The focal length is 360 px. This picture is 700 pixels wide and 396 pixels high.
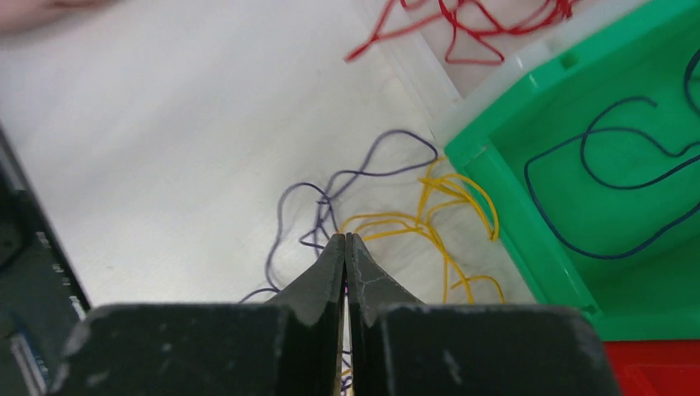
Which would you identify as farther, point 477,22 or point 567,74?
point 477,22

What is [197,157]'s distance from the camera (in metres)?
0.28

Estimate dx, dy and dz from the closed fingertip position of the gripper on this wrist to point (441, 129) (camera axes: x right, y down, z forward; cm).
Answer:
(5.4, -5.6, 5.2)

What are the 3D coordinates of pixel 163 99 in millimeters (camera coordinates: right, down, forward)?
(-154, -83, 295)

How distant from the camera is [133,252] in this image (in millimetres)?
291

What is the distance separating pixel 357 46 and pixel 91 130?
0.25 m

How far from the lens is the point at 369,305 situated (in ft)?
0.25

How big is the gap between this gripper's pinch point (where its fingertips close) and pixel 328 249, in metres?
0.03

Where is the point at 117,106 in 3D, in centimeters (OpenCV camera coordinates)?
(-20.0, -8.0, 30.7)

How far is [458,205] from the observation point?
22.9 cm

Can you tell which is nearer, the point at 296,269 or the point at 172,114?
the point at 296,269

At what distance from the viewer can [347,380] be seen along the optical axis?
0.23 meters

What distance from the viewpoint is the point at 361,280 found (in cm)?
9.3

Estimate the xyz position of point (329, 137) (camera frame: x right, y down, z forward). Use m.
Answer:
(-0.013, -0.044, 0.255)

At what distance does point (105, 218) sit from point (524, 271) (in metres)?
0.32

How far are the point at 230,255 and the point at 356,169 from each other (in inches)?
4.51

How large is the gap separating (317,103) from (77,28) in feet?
0.82

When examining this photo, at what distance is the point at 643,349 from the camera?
149 millimetres

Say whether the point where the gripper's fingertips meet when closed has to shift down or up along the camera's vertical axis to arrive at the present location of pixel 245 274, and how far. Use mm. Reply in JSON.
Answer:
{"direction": "down", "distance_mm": 39}

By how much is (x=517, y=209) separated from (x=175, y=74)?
27.8 cm

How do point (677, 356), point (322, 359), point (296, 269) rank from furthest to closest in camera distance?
point (296, 269) → point (677, 356) → point (322, 359)

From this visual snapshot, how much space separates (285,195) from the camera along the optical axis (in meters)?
0.26

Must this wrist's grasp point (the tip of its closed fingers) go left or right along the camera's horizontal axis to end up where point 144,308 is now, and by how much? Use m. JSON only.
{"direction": "left", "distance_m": 0.018}

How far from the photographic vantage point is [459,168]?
199 millimetres

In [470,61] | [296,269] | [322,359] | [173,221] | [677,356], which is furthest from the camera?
[173,221]

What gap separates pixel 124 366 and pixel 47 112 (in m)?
0.40

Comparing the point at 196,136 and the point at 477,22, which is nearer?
the point at 477,22
